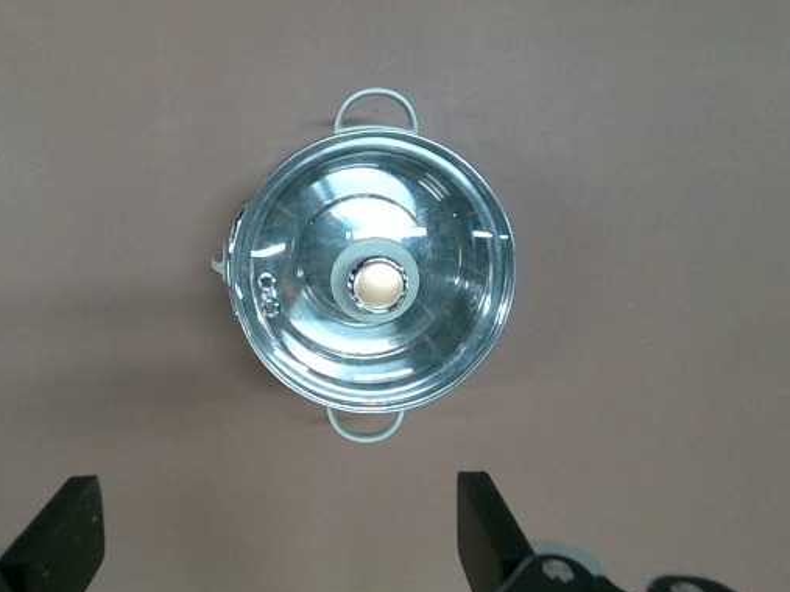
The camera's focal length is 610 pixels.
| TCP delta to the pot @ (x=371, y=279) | 2.1 in right, then 0.5 in up, then 11.9 in forward |
